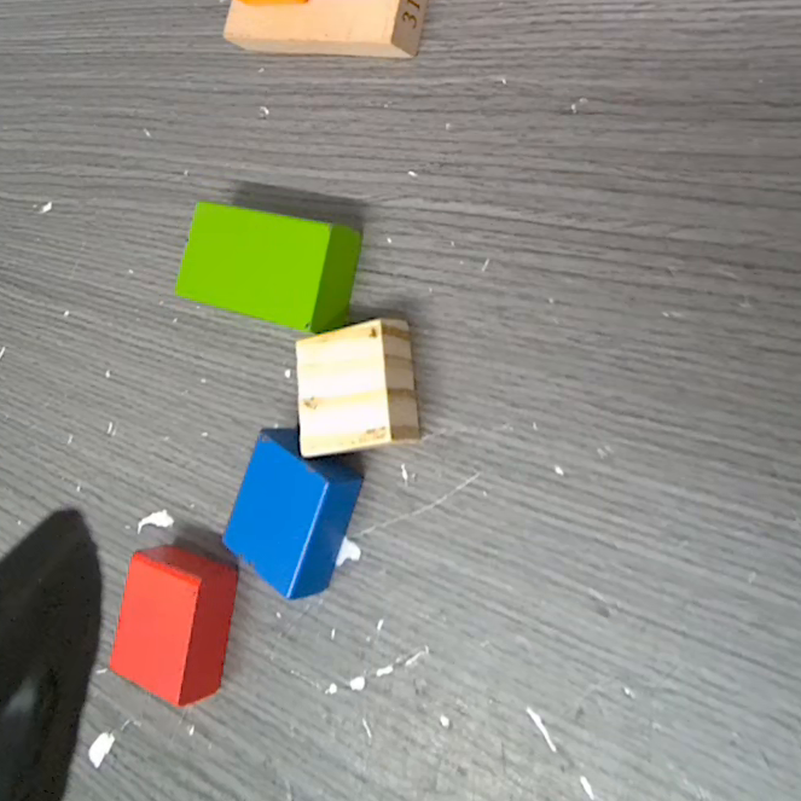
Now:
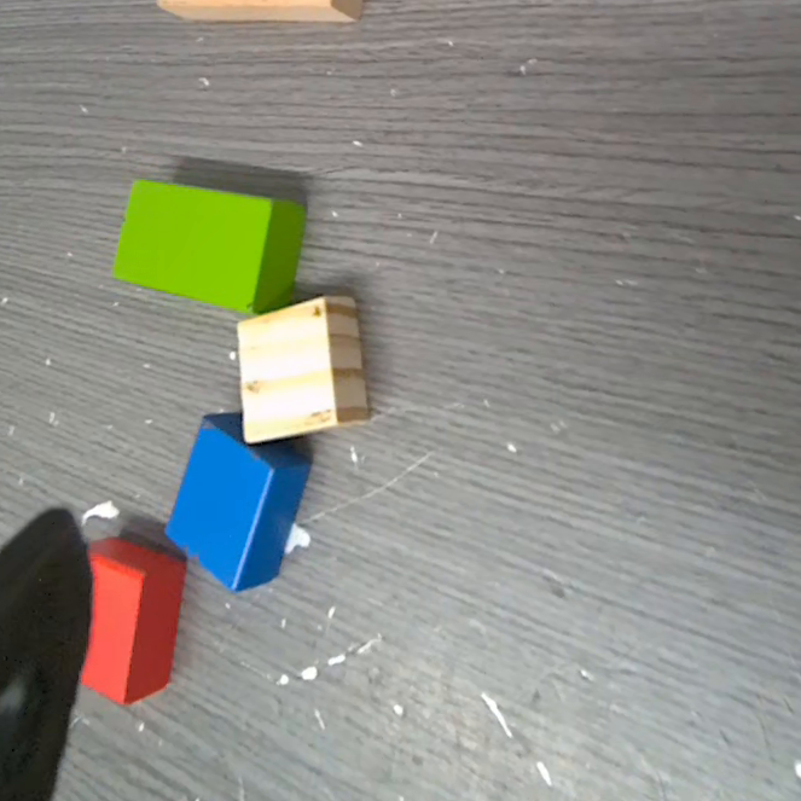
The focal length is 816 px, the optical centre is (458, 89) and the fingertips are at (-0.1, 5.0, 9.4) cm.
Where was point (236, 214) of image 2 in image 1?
[295, 237]
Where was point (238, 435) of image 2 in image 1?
[294, 449]
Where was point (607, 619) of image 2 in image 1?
[650, 639]
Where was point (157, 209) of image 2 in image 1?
[219, 230]
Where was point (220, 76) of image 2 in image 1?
[280, 106]
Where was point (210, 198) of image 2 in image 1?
[271, 222]
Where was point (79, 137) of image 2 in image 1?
[142, 159]
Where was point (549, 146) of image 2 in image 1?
[598, 182]
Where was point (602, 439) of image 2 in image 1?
[647, 464]
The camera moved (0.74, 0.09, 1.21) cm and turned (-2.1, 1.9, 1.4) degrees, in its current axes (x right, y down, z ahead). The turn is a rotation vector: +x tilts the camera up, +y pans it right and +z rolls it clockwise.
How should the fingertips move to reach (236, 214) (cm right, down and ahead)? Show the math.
Same point in image 1: (295, 237)
Lens distortion: small
Without the rotation = (295, 237) rotated by (2.1, -1.9, -1.4) degrees = (271, 212)
Disparity in x = 271 - 236 = 35 px
Pixels from centre = 271 - 458 = -187 px
Depth = (focal length * move right - pixels from centre * move ahead) / disparity = (816 * 0.74 - (-187) * 1.21) / 35 = (603.84 - (-226.27)) / 35 = 830.11 / 35 = 23.7 cm
Right of the camera ≈ -6.4 cm
Down from the camera ≈ 3.4 cm
From the fingertips = (right, down, depth) - fingertips = (-6.4, 3.4, 23.7) - (-0.1, 5.0, 9.4) = (-6.3, -1.6, 14.3) cm
Between the fingers? no
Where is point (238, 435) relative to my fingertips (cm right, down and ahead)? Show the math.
Same point in image 1: (294, 449)
Lens distortion: small
Without the rotation = (294, 449) rotated by (2.1, -1.9, -1.4) degrees = (277, 420)
Disparity in x = 277 - 238 = 39 px
Pixels from centre = 277 - 458 = -181 px
Depth = (focal length * move right - pixels from centre * move ahead) / disparity = (816 * 0.74 - (-181) * 1.21) / 39 = (603.84 - (-219.01)) / 39 = 822.85 / 39 = 21.1 cm
Right of the camera ≈ -5.7 cm
Down from the camera ≈ 8.4 cm
From the fingertips = (right, down, depth) - fingertips = (-5.7, 8.4, 21.1) - (-0.1, 5.0, 9.4) = (-5.6, 3.4, 11.7) cm
Between the fingers? no
